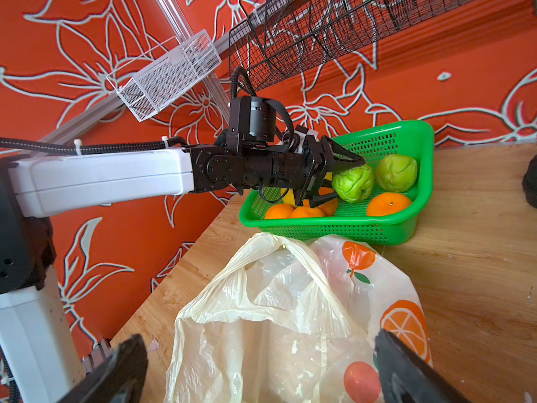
Question: In the left-right direction, how far is the bumpy green fruit near (352, 182) from the fingers?
Answer: From here, 0.173 metres to the right.

Question: In the left-right direction, how far is the translucent cream plastic bag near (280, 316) from the fingers?
Answer: From here, 0.025 metres to the right.

Question: Robot, how far forward along the tool axis is the translucent cream plastic bag from your fingertips?
Answer: About 0.141 metres along the axis.

